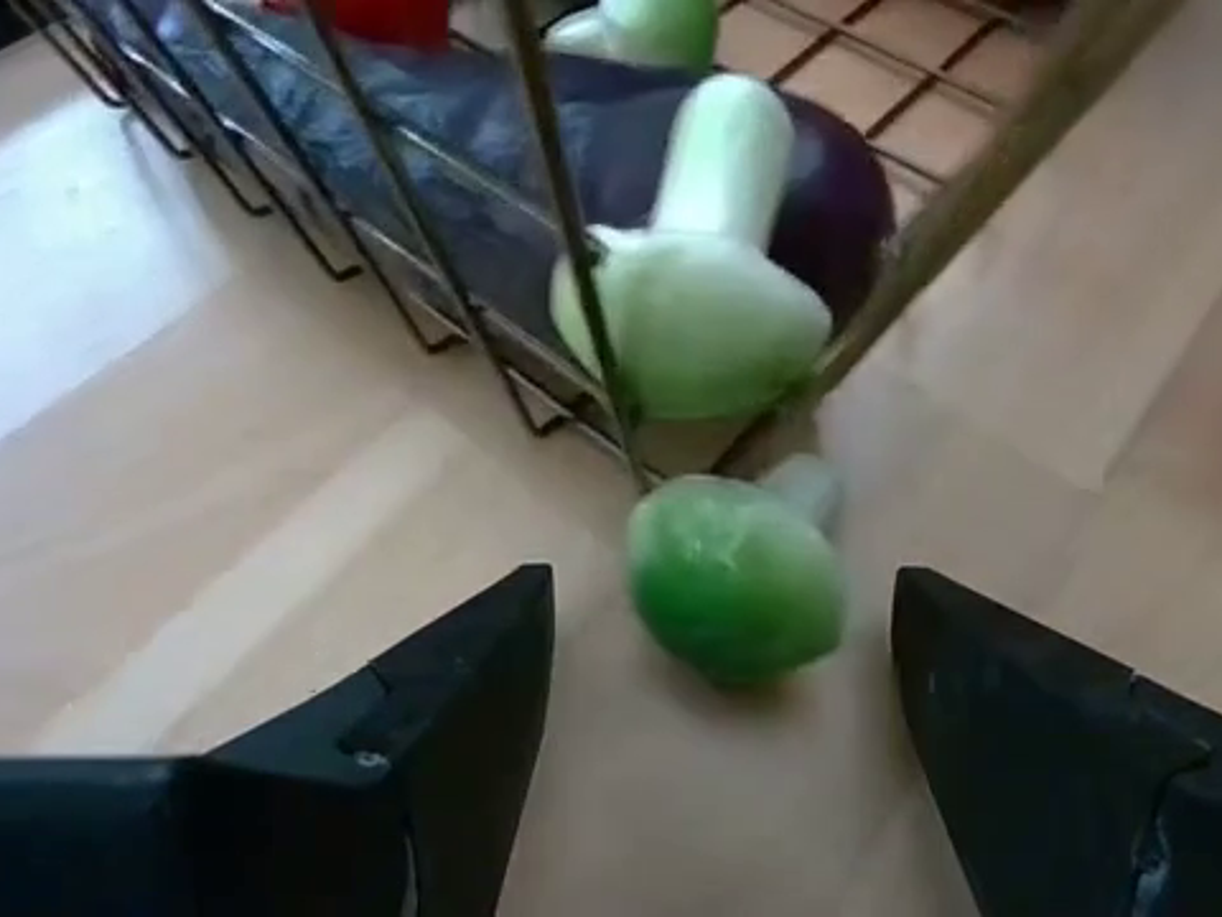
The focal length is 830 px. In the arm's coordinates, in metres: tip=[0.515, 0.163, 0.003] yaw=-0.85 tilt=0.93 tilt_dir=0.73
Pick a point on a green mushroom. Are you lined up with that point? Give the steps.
Green mushroom: at (729, 571)
Where the gripper would land if lowered straight down: (725, 610)
Offset right in the image ≈ 0.000 m
Offset up in the image ≈ -0.004 m
Image right, in the arm's axes = (cos(yaw), sin(yaw)) = (cos(-0.85), sin(-0.85)) = (0.660, -0.751)
Image up, in the arm's axes = (-sin(yaw), cos(yaw)) = (0.751, 0.660)
Move = offset right × image right + offset up × image up = 0.000 × (0.660, -0.751) + (-0.004) × (0.751, 0.660) = (-0.003, -0.003) m
Target = tip + move = (0.515, 0.163) + (-0.003, -0.003) = (0.512, 0.160) m
Length of the move = √((-0.003)² + (-0.003)²) = 0.004 m
Lined up (within 0.02 m)? 0.004 < 0.02, so yes
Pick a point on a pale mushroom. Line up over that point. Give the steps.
Pale mushroom: at (693, 294)
Where the gripper would land if lowered straight down: (725, 610)
Offset right in the image ≈ -0.005 m
Offset up in the image ≈ 0.016 m
Image right, in the arm's axes = (cos(yaw), sin(yaw)) = (cos(-0.85), sin(-0.85)) = (0.660, -0.751)
Image up, in the arm's axes = (-sin(yaw), cos(yaw)) = (0.751, 0.660)
Move = offset right × image right + offset up × image up = -0.005 × (0.660, -0.751) + 0.016 × (0.751, 0.660) = (0.009, 0.014) m
Target = tip + move = (0.515, 0.163) + (0.009, 0.014) = (0.524, 0.177) m
Length of the move = √(0.009² + 0.014²) = 0.017 m
Lined up before moving (within 0.02 m)? 0.017 < 0.02, so yes
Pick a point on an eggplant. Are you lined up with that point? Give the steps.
Eggplant: at (849, 189)
Where the gripper would land if lowered straight down: (725, 610)
Offset right in the image ≈ 0.014 m
Offset up in the image ≈ 0.034 m
Image right, in the arm's axes = (cos(yaw), sin(yaw)) = (cos(-0.85), sin(-0.85)) = (0.660, -0.751)
Image up, in the arm's axes = (-sin(yaw), cos(yaw)) = (0.751, 0.660)
Move = offset right × image right + offset up × image up = 0.014 × (0.660, -0.751) + 0.034 × (0.751, 0.660) = (0.035, 0.012) m
Target = tip + move = (0.515, 0.163) + (0.035, 0.012) = (0.550, 0.175) m
Length of the move = √(0.035² + 0.012²) = 0.037 m
Lined up (within 0.02 m)? 0.037 ≥ 0.02, so no
